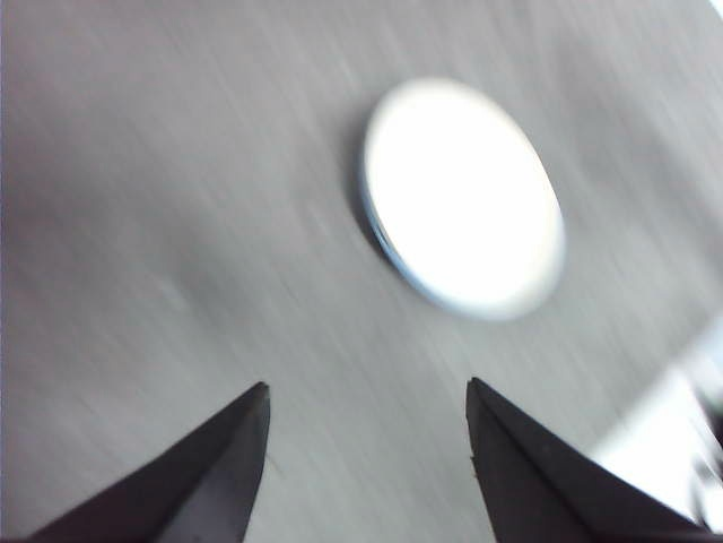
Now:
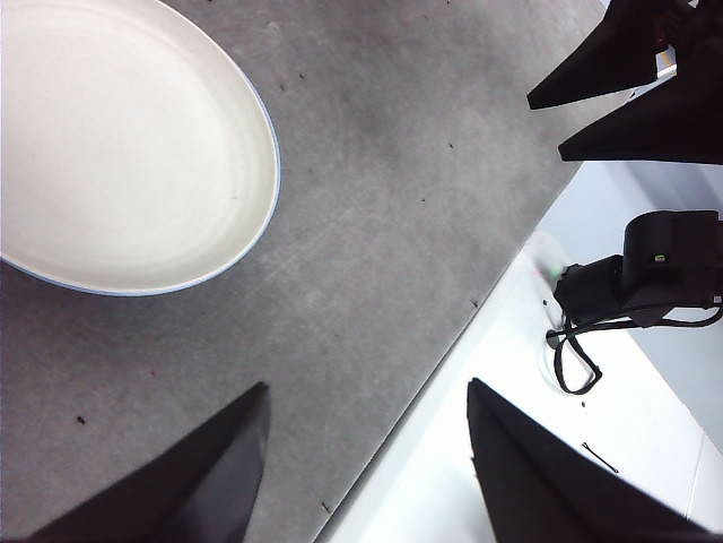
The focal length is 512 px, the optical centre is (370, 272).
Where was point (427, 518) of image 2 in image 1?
out of view
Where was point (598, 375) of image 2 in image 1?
out of view
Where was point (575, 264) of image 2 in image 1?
out of view
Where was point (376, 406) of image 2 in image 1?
hidden
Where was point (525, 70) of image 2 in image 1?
[701, 193]
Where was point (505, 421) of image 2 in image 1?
on the gripper
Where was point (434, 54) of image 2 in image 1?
[606, 177]
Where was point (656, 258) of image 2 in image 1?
out of view
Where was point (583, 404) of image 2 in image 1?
out of view
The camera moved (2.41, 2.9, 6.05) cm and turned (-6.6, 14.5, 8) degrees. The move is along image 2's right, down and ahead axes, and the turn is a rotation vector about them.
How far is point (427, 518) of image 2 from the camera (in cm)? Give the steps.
Same point in image 1: out of view, so can't triangulate
Estimated depth ≈ 37.5 cm
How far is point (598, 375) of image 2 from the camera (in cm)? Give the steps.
Same point in image 1: out of view, so can't triangulate
Estimated depth ≈ 53.3 cm
